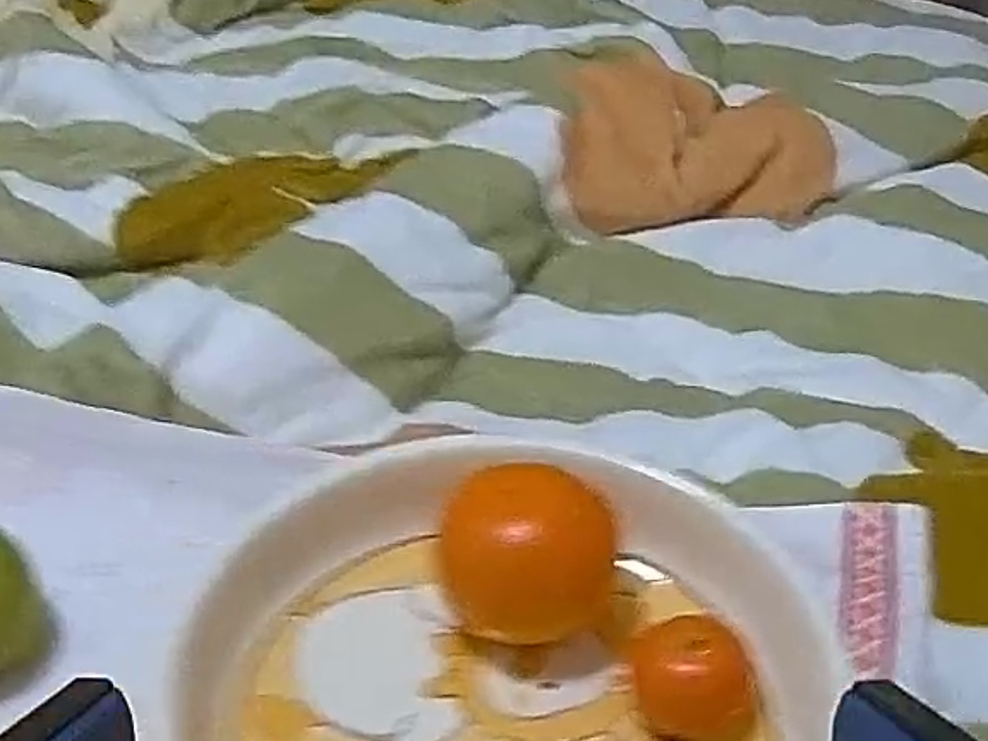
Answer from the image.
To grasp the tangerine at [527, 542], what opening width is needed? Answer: About 54 millimetres.
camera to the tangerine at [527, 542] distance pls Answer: About 380 millimetres.
